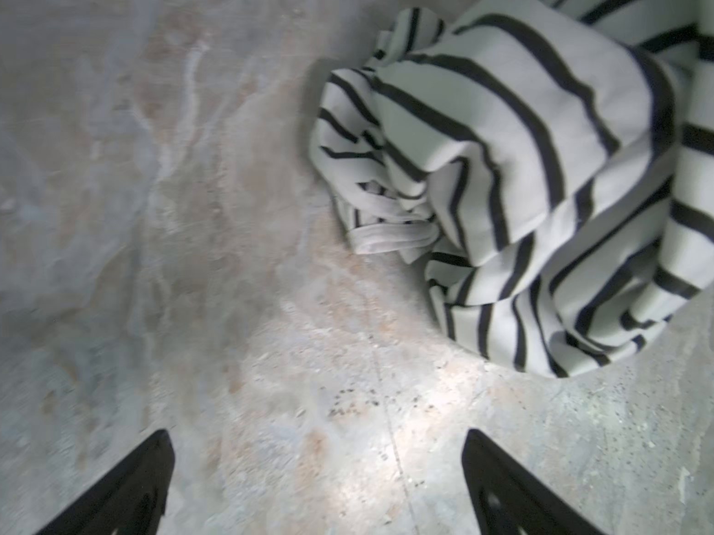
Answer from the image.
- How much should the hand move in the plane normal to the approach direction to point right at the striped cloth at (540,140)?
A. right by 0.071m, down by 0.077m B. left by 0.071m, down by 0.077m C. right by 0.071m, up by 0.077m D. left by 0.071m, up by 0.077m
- C.
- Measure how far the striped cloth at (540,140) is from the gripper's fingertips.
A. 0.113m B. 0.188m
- A.
